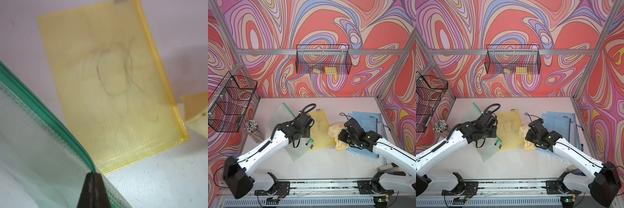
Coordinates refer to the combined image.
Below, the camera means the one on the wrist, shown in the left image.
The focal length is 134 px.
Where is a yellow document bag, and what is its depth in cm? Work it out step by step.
Position in the image: (115, 91)
Endpoints: (83, 6), (139, 160)
Size in the image = sqrt((139 - 83)^2 + (160 - 6)^2) = 164 px
Physical size ≈ 35.1 cm
Depth = focal length * physical size / size in the image = 134 * 35.1 / 164 = 28.7 cm
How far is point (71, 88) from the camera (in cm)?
29.0
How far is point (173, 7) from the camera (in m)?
0.338
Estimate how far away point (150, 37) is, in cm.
32.1
